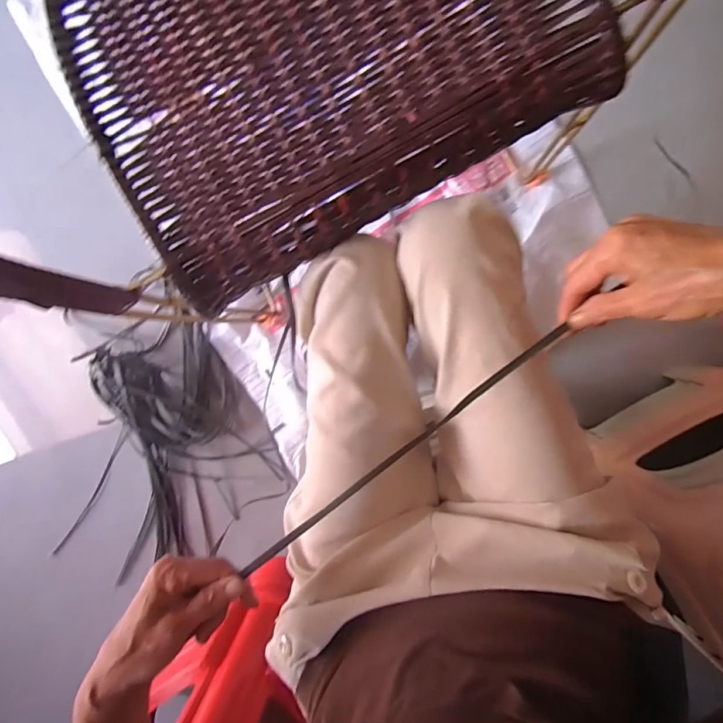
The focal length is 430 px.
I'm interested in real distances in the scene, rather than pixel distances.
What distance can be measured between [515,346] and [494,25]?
0.254 m

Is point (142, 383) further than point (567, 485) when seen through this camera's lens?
Yes

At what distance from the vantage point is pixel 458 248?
0.357m

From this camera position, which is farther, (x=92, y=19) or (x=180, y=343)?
(x=180, y=343)

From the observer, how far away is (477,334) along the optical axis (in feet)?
1.174

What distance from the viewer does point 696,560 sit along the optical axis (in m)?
0.468

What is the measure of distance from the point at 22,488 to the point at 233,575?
1094 millimetres

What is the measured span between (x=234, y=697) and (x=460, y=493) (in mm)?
453

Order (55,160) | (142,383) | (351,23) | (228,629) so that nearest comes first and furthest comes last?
(351,23), (228,629), (142,383), (55,160)

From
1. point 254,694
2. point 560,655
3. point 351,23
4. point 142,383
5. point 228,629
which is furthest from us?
point 142,383

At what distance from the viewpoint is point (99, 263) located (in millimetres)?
1173

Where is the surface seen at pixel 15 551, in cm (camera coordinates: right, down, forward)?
(-86.8, 47.7, 108.7)

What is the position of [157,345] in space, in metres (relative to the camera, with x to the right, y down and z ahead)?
(-0.397, -0.030, 0.845)

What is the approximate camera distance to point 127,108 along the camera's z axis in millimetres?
371

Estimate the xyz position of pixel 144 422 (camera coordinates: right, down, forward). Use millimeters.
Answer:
(-408, 114, 816)

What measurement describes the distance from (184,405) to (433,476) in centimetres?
56.7

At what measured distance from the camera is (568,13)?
33.5 cm

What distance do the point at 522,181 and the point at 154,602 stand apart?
2.592ft

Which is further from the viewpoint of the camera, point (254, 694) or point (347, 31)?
point (254, 694)

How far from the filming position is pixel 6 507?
1079 millimetres

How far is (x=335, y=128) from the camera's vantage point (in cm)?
36.5

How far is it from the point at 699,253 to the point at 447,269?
0.168 m

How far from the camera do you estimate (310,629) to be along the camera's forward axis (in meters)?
0.369
